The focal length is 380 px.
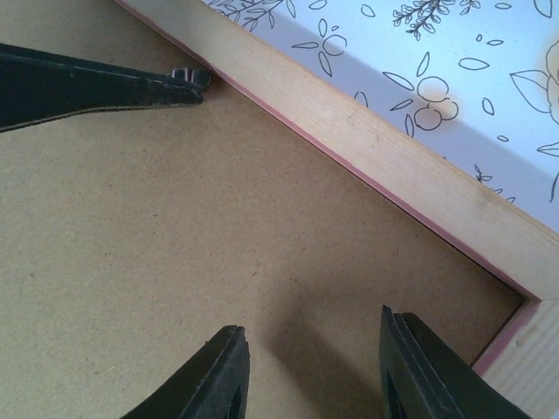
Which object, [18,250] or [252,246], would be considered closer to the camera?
[252,246]

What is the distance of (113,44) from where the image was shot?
147mm

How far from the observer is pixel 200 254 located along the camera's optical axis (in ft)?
0.39

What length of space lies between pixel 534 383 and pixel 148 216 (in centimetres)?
11.5

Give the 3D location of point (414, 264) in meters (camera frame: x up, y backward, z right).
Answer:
(-0.015, -0.099, 0.036)

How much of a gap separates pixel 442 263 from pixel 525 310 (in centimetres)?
2.2

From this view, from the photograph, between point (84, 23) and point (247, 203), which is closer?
point (247, 203)

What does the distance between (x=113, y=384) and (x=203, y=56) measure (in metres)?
0.10

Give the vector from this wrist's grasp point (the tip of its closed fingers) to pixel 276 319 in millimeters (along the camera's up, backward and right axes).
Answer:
(3, -14, -10)

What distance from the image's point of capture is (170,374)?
0.370 ft

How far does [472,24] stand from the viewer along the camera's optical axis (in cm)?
11.5

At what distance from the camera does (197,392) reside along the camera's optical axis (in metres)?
0.06

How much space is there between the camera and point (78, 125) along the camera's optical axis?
0.457 ft

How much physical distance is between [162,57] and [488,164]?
11.7 centimetres

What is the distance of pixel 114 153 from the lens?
133 mm

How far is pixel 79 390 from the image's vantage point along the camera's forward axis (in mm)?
120

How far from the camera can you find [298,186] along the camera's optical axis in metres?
0.11

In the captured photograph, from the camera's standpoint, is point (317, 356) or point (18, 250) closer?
point (317, 356)

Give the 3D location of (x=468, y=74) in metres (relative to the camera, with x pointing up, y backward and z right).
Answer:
(0.042, -0.112, 0.059)

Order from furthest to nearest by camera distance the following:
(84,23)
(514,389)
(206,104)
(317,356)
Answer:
(84,23) → (206,104) → (317,356) → (514,389)

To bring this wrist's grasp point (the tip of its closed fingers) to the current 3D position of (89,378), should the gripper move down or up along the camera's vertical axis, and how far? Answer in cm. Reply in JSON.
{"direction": "down", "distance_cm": 1.8}

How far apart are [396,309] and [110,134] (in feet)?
0.36

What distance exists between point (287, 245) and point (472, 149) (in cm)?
6.2

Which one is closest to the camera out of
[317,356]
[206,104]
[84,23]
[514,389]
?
[514,389]

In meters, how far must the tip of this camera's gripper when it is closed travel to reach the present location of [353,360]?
0.01

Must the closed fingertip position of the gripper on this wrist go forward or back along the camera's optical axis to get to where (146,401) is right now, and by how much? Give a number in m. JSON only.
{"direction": "back", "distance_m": 0.035}

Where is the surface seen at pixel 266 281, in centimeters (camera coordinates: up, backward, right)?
(-2.1, -11.1, -0.4)
